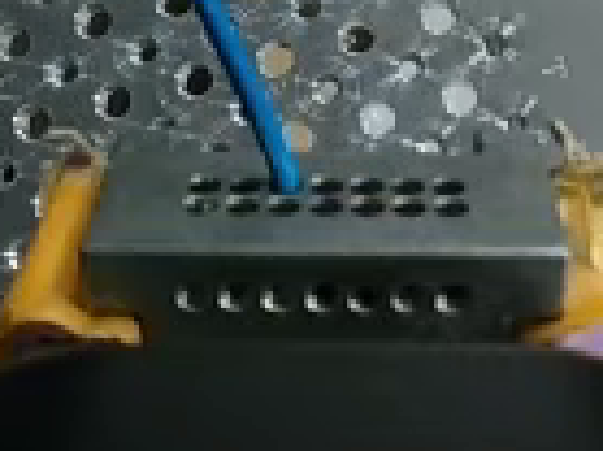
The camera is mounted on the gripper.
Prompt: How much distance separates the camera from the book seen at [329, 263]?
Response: No book in view.

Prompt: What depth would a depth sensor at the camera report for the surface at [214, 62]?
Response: 12.5 inches.

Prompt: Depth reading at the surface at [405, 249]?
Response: 4.3 inches.

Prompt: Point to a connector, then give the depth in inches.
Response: [318, 227], 4.5 inches

